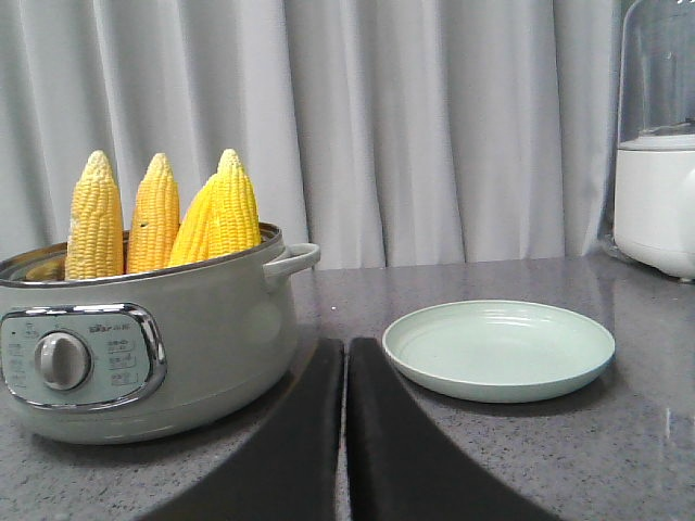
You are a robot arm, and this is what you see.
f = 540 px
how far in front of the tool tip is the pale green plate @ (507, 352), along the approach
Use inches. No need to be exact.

13

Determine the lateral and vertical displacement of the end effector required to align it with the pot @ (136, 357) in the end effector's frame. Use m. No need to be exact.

0.14 left, 0.13 down

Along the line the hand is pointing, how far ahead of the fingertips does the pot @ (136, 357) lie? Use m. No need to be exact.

0.21

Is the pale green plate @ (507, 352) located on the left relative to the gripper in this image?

No

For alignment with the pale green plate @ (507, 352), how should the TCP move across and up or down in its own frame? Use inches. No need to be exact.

6 right, 8 down

